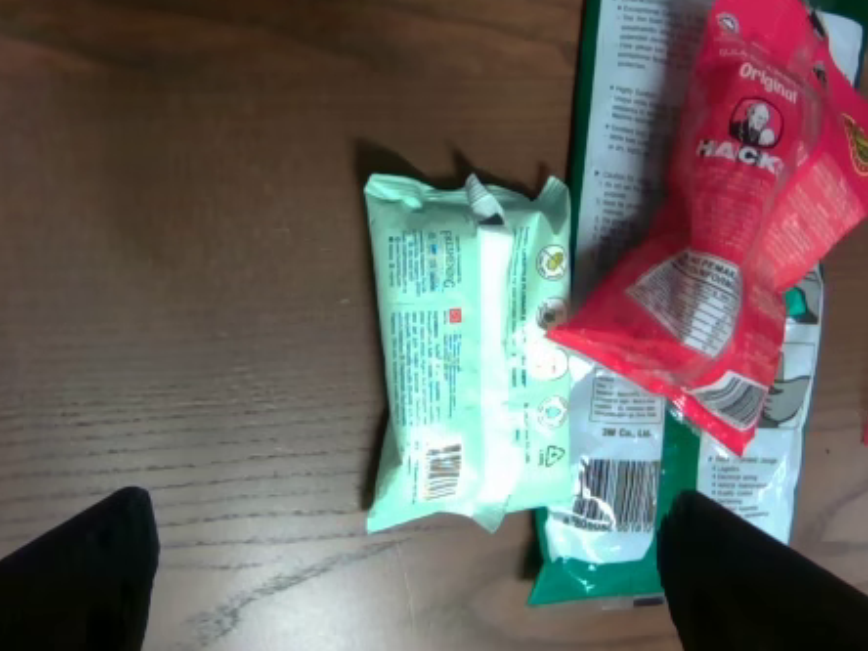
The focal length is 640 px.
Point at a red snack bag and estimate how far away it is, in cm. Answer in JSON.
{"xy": [786, 161], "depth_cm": 21.2}
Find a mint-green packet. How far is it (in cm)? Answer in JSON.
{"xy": [470, 243], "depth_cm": 22.1}
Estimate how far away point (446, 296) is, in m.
0.220
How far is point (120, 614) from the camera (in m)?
0.086
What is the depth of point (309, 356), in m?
0.237
